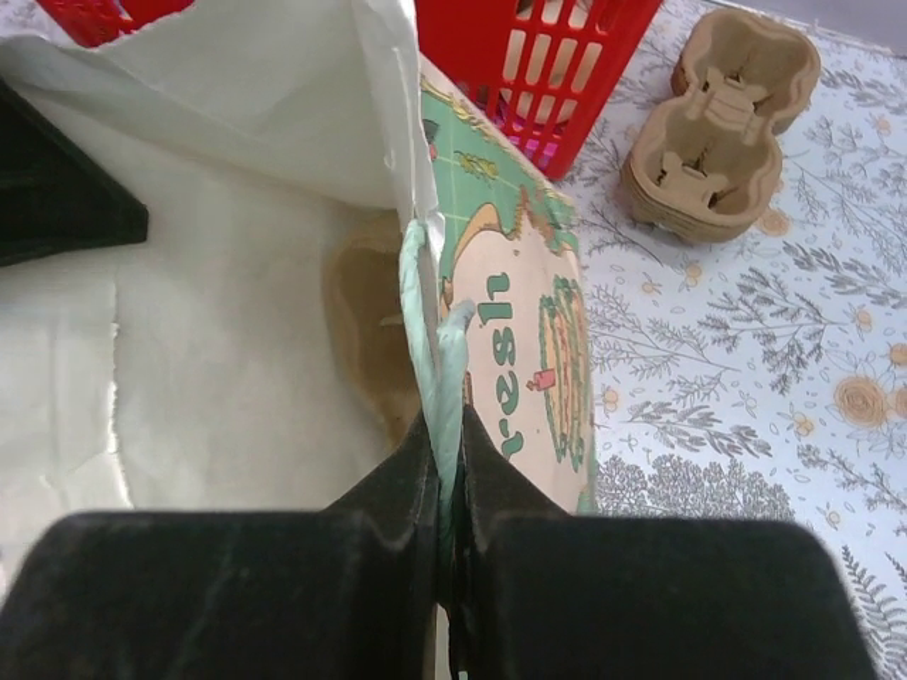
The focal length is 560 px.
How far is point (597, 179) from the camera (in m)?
0.479
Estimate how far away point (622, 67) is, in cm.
33.5
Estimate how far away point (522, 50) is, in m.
0.340
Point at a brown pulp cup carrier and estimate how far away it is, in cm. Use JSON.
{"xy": [700, 173], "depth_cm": 45.3}
